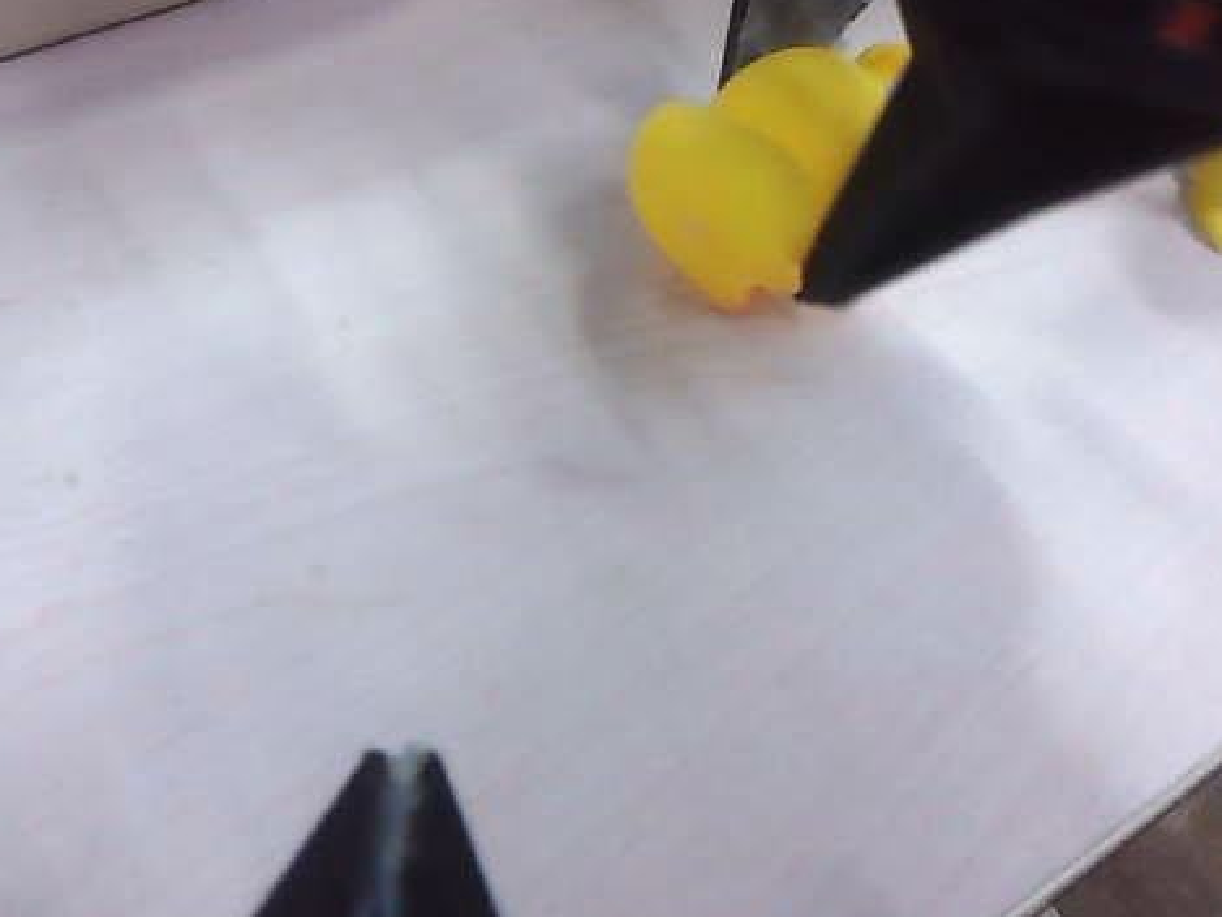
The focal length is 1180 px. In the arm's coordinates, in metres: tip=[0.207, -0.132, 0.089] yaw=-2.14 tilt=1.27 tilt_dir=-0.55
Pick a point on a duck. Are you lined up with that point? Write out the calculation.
Duck: at (730, 186)
Going straight down, the gripper lands: below the image
Error right in the image ≈ 0.041 m
Error up in the image ≈ 0.118 m
Image right, in the arm's axes = (cos(yaw), sin(yaw)) = (cos(-2.14), sin(-2.14)) = (-0.539, -0.842)
Image up, in the arm's axes = (-sin(yaw), cos(yaw)) = (0.842, -0.539)
Move = error right * image right + error up * image up = 0.041 * (-0.539, -0.842) + 0.118 * (0.842, -0.539) = (0.077, -0.098) m
Target = tip + move = (0.207, -0.132) + (0.077, -0.098) = (0.284, -0.230) m
Distance to move = sqrt(0.077^2 + (-0.098)^2) = 0.125 m
Lined up (within 0.02 m)? 0.125 >= 0.02, so no
